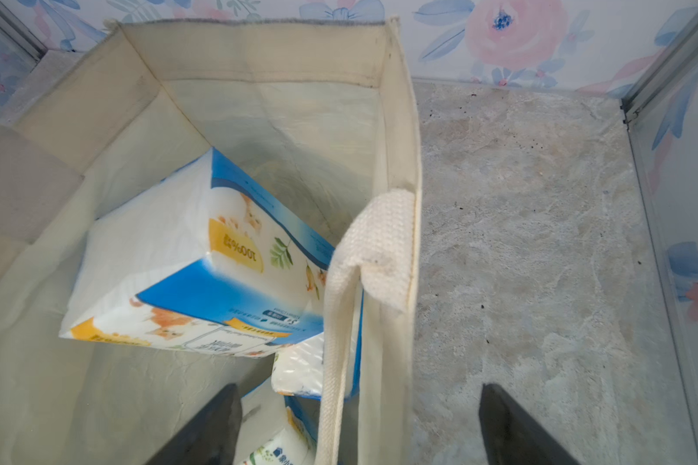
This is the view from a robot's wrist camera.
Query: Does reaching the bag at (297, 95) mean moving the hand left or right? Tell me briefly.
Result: From what I can see, left.
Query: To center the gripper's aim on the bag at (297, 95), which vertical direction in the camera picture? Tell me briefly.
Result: Up from the camera's view.
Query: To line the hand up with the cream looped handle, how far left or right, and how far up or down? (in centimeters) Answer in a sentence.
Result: Adjust 0 cm to the right and 4 cm up.
